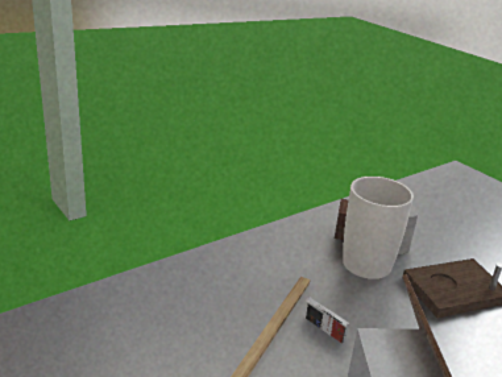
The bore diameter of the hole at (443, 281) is 3.3 centimetres.
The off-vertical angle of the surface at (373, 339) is 90°.
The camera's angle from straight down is 62°.
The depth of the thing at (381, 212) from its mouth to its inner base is 10.4 centimetres.
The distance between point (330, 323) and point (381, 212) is 13.9 centimetres.
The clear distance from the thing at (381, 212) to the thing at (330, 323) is 9.8 centimetres.
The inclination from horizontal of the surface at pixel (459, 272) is 1°.
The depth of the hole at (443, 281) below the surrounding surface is 0.4 centimetres.
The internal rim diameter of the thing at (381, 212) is 7.0 centimetres.
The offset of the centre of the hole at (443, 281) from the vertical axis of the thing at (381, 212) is 9.7 centimetres.
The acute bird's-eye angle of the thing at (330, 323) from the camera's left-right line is 46°.
